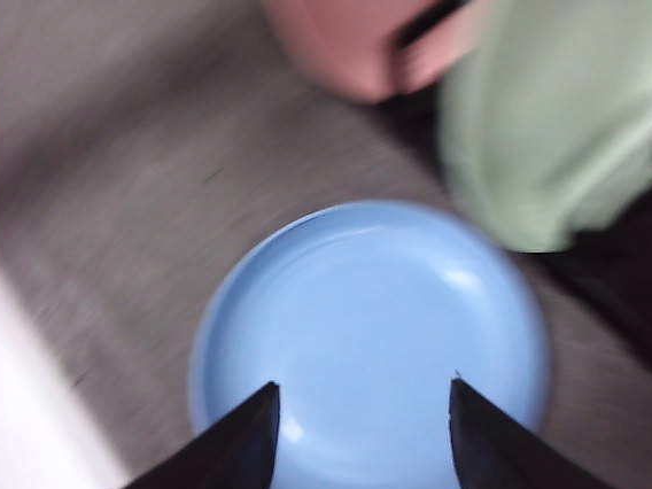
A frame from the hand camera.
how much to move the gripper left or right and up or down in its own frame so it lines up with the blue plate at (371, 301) Shift 0.2 inches right and 2.6 inches down.
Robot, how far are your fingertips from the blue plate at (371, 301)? It's 8.3 inches.
